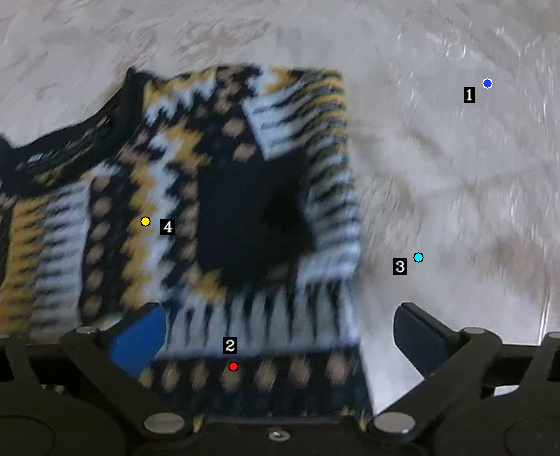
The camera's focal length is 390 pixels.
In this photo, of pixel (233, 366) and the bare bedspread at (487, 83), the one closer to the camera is pixel (233, 366).
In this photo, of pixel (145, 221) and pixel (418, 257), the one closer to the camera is pixel (418, 257).
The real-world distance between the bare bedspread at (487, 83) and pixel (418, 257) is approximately 128 mm.
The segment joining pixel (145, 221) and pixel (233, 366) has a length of 102 mm.
